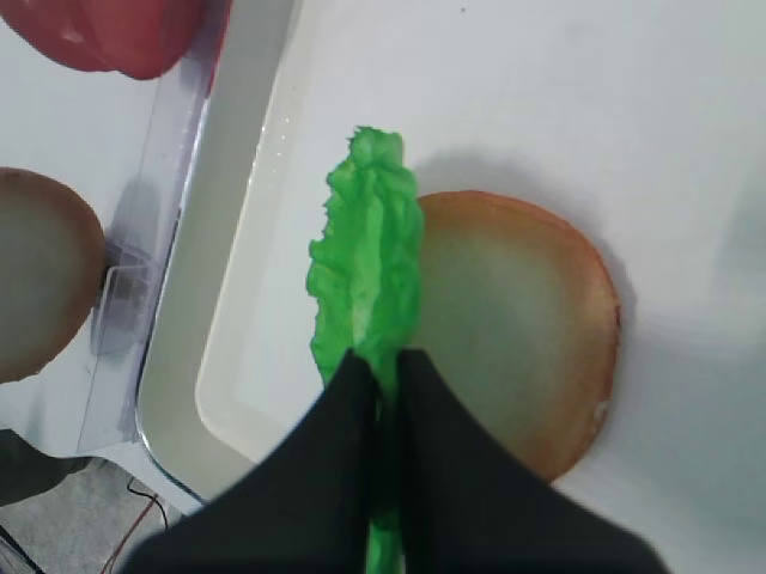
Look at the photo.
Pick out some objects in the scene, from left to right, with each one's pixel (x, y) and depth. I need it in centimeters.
round bread slice: [53, 246], 24.9 cm
clear plastic container: [126, 145], 27.7 cm
red plastic object: [141, 40], 20.3 cm
round bread slice: [520, 311], 17.8 cm
white tray: [642, 126], 17.8 cm

